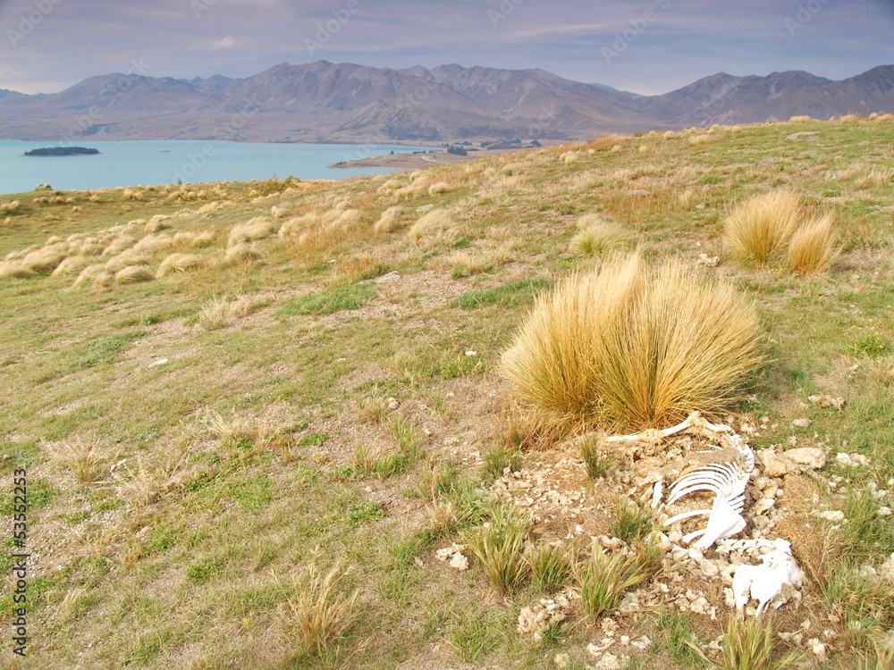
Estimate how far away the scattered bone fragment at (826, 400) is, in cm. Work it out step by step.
Opposite edges: (807, 399), (844, 403)
Real size ≈ 27.5 cm
Size in pixels = sqrt((844 - 807)^2 + (403 - 399)^2) = 37 px
Focal length ≈ 470 px
Distance from the camera = focal length * real size / size in pixels = 470 * 27.5 / 37 = 349.3 cm
